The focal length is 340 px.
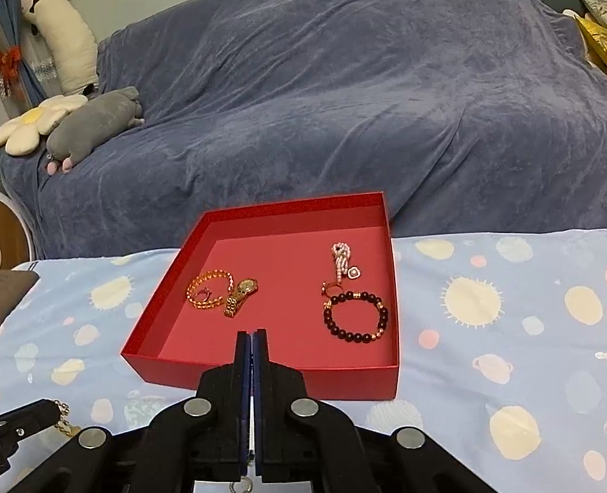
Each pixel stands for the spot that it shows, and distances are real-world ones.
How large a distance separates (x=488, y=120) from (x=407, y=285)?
60.2cm

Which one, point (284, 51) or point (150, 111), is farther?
point (150, 111)

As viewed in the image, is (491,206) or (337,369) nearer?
(337,369)

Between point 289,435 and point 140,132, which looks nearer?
point 289,435

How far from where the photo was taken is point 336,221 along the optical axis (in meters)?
0.430

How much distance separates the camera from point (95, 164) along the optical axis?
0.953 metres

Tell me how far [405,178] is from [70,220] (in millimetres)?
1063

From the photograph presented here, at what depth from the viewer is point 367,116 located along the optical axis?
2.541 ft

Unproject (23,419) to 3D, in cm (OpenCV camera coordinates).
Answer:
(-17.1, 11.1, 13.8)

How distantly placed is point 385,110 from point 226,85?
62.5cm

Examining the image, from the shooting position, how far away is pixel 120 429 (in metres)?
0.249

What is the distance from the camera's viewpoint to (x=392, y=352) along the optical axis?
275mm

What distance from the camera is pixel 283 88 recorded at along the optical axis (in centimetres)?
104.0

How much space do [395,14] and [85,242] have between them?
1358mm

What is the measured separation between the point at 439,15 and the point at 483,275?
1.100m

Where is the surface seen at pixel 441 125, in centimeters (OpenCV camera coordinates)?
(33.5, -28.3, 72.8)

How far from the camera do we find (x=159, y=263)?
445 millimetres

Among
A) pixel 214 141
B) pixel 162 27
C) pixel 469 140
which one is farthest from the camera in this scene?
pixel 162 27

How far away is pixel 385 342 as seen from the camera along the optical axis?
29.0 cm

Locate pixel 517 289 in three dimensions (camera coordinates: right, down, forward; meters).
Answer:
(0.230, 0.043, 0.308)

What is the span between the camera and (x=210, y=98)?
1.132 metres

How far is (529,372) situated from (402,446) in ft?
0.823

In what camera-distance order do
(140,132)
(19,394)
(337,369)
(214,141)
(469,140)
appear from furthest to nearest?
(140,132)
(214,141)
(469,140)
(19,394)
(337,369)
